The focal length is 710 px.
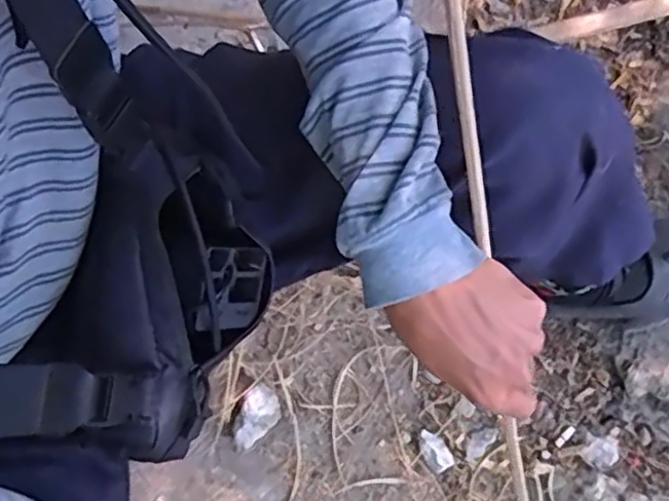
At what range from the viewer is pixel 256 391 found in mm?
908

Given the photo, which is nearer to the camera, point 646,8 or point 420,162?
point 420,162

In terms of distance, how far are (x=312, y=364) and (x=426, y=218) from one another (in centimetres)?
57.3

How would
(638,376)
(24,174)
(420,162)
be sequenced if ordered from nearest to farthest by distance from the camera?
(420,162)
(24,174)
(638,376)

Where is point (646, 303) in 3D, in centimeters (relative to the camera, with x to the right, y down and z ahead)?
(38.5, 6.5, 88.1)

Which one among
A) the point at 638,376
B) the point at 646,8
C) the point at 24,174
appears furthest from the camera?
the point at 646,8

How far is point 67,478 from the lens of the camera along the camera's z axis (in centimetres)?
58.9

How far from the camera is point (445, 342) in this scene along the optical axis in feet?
1.386

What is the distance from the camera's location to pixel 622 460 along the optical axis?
0.894 m

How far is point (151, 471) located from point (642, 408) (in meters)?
0.631

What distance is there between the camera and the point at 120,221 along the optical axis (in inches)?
18.05

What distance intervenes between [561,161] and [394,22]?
14.5cm

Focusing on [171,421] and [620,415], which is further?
[620,415]

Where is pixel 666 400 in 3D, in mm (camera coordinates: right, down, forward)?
(407, 185, 877)

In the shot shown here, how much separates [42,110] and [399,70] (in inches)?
8.69

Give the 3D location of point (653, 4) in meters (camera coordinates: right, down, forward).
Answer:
(0.454, -0.351, 1.018)

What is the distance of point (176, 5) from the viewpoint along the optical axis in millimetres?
1068

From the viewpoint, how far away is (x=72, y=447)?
573 millimetres

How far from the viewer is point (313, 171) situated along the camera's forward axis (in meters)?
0.607

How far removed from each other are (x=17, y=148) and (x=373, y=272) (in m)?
0.240

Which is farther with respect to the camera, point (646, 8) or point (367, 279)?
point (646, 8)

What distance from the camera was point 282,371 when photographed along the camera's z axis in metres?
0.939

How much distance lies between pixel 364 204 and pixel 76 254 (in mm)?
223
